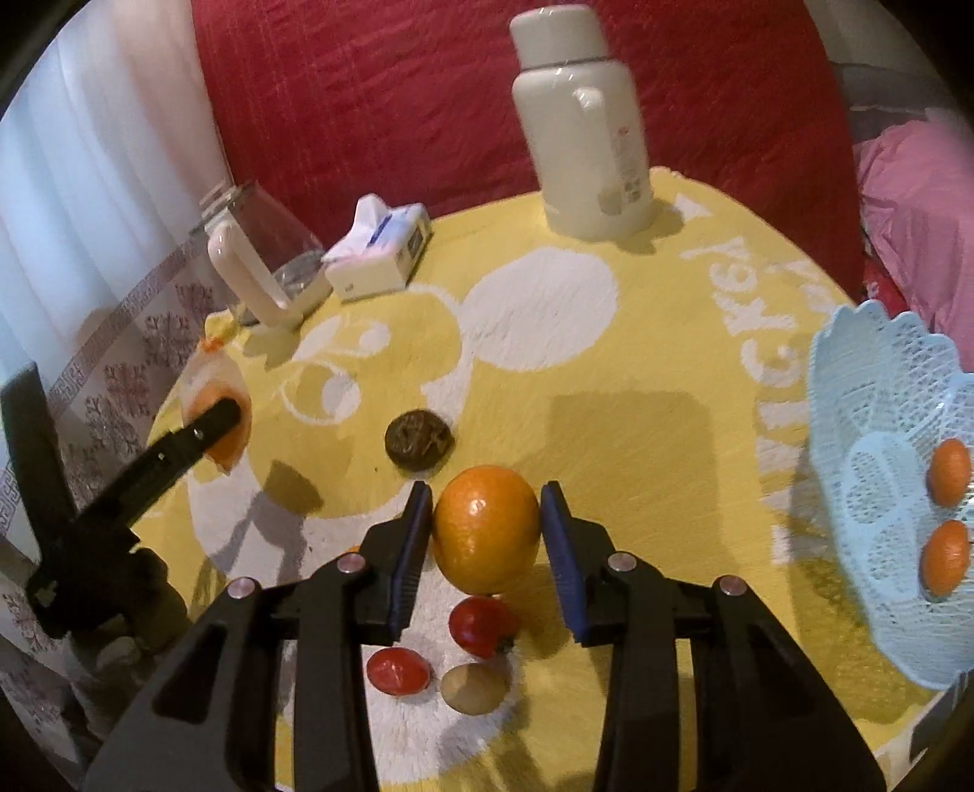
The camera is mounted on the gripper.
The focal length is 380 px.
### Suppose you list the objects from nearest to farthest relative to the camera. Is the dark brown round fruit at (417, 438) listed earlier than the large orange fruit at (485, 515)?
No.

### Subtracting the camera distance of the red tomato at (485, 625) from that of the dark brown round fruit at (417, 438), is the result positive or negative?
Positive.

